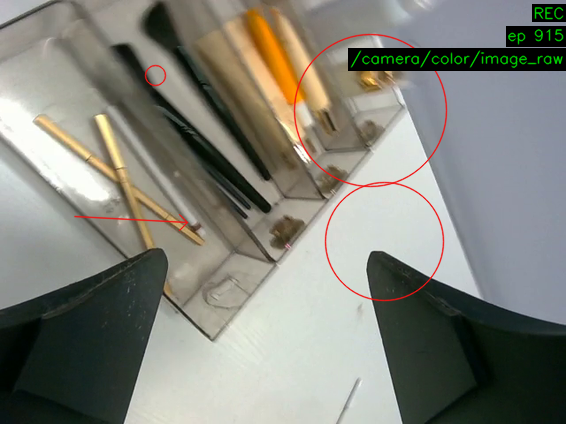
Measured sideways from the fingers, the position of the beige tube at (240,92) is 3 cm to the left.
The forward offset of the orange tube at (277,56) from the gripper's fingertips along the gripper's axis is 23 cm.
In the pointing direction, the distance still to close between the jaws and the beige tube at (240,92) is 20 cm.
